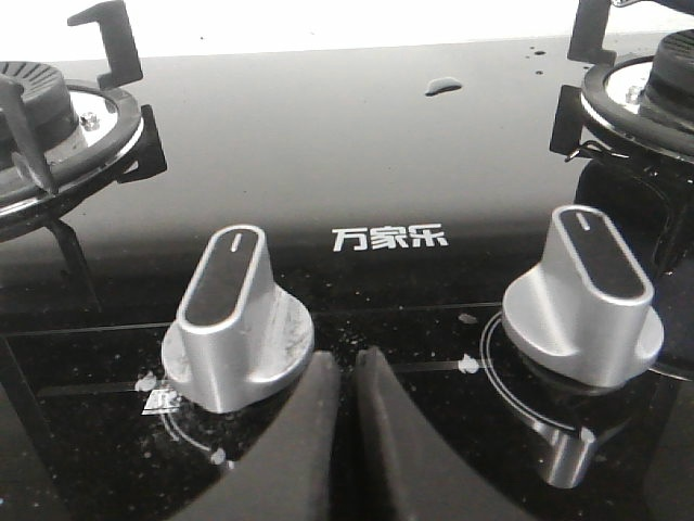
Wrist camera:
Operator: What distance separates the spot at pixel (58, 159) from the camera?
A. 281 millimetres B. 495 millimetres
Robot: A.
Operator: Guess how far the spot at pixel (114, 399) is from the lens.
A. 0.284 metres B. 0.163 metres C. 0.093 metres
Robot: B.
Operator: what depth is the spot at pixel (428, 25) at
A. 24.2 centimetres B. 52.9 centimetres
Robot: B.
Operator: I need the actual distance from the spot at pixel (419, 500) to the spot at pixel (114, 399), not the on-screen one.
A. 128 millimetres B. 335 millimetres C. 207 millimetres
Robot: A.
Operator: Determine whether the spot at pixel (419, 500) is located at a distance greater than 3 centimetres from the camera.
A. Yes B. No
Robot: A.
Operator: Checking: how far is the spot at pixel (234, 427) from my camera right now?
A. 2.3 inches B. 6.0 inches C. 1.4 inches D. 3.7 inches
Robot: B.
